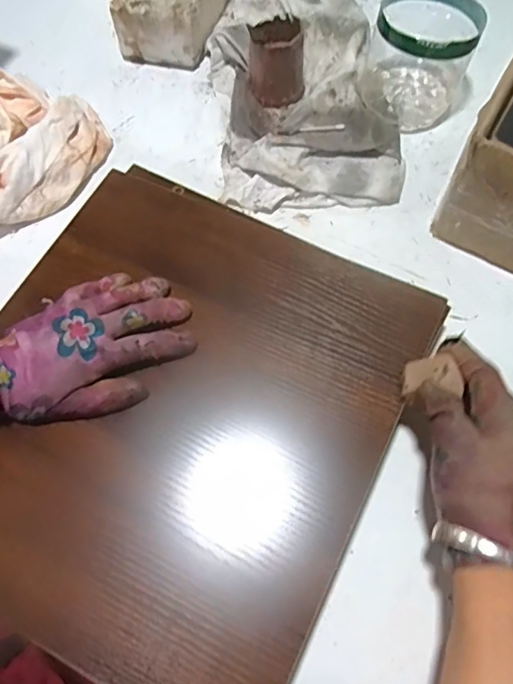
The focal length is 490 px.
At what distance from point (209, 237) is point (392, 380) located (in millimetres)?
204

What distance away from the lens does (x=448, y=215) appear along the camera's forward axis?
1.582 feet

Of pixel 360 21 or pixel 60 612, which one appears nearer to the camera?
pixel 60 612

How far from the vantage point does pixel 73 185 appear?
53.7 cm

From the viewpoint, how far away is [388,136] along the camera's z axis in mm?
544

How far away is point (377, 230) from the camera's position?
1.709 feet

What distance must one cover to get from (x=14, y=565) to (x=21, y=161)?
38.8 centimetres

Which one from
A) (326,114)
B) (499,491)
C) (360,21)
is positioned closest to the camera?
(499,491)

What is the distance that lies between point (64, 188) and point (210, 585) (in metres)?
0.426

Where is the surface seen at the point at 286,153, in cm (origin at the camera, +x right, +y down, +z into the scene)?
(3.0, -19.3, 52.0)

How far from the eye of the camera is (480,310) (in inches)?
18.75

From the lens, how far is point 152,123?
0.592 meters

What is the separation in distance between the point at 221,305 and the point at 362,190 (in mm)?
213

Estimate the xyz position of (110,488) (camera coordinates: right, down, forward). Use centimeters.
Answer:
(-11.3, 11.4, 36.9)

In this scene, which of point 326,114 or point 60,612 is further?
point 326,114

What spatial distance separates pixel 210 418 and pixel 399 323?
176 mm

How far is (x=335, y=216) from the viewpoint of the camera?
0.526m

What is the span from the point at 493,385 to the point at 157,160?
43.4 cm

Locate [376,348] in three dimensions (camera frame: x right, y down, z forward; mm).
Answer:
(98, 6, 407)

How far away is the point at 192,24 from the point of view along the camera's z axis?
57.7 cm

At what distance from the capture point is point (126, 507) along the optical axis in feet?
1.188

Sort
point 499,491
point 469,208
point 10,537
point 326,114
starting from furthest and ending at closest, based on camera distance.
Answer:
point 326,114, point 469,208, point 10,537, point 499,491
